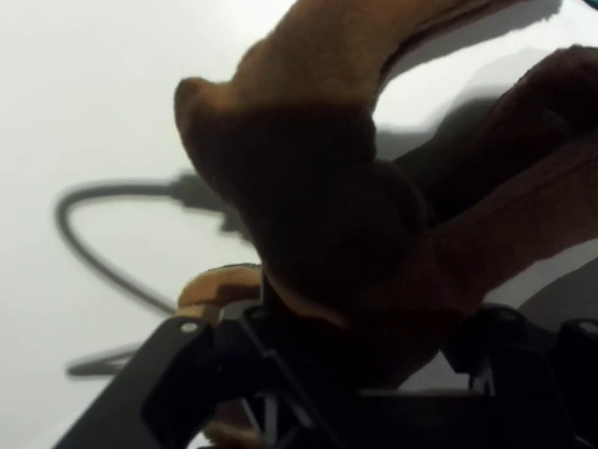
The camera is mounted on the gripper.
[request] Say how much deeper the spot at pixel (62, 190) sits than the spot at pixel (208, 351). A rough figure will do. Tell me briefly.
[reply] 8 cm, approximately.
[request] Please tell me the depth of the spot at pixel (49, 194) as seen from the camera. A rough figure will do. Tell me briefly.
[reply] 19 cm, roughly.
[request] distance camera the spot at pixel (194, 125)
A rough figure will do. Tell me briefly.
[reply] Approximately 12 cm.
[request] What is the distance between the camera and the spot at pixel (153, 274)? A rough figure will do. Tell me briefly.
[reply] Maybe 20 cm.
